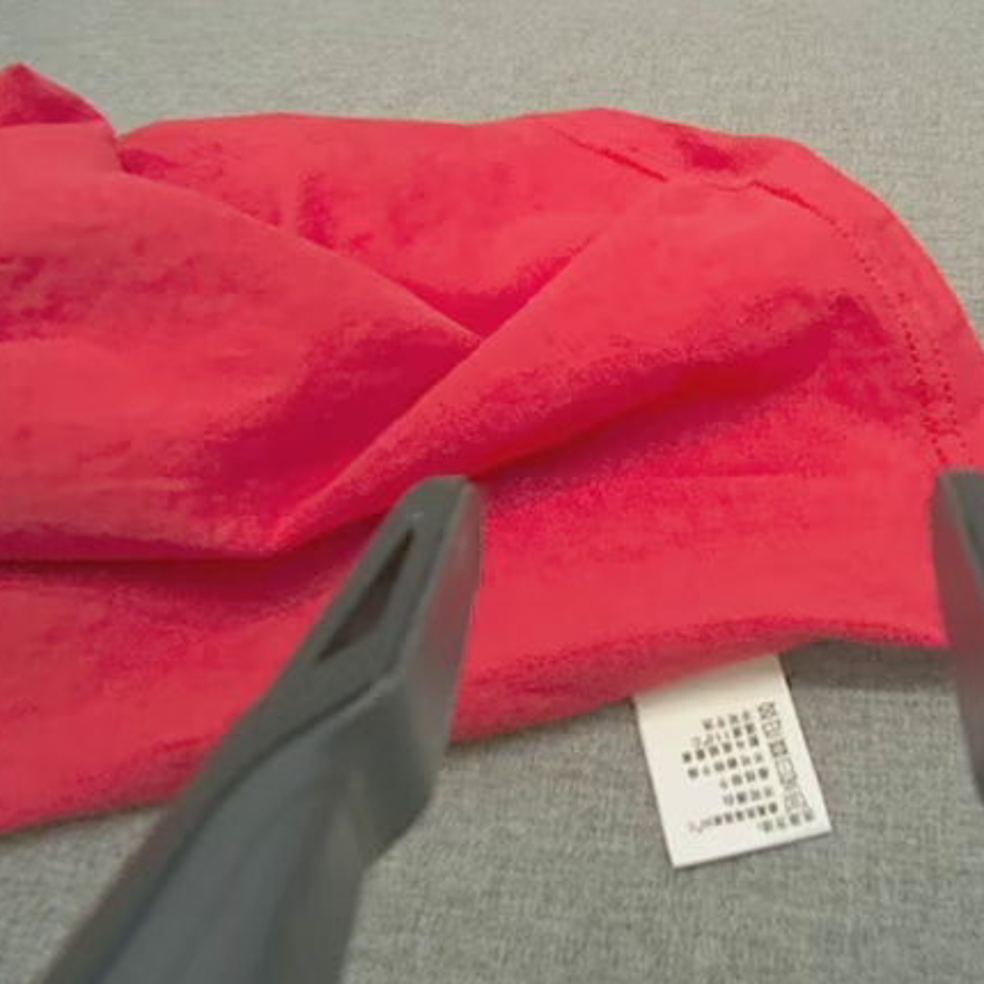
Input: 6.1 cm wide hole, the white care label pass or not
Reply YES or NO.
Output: YES
